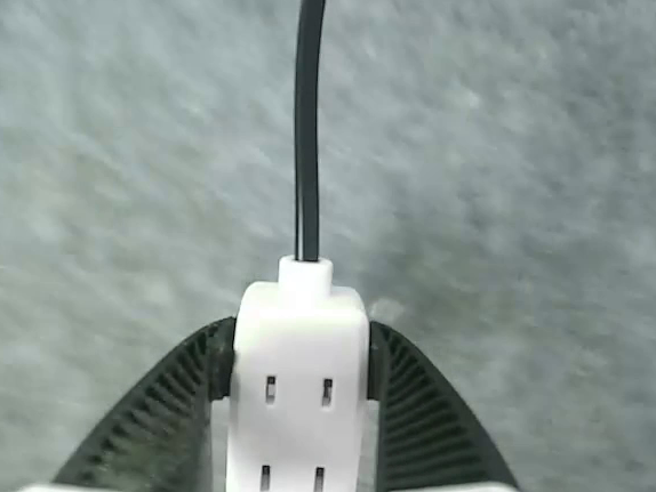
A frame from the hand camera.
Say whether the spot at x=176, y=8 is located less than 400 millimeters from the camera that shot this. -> yes
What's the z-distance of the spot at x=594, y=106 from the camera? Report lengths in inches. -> 7.5 inches
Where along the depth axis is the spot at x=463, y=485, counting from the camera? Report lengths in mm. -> 80 millimeters
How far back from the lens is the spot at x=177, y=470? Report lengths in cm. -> 8.1 centimeters
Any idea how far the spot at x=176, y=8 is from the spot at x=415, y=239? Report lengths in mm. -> 118 millimeters
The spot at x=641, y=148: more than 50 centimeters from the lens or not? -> no
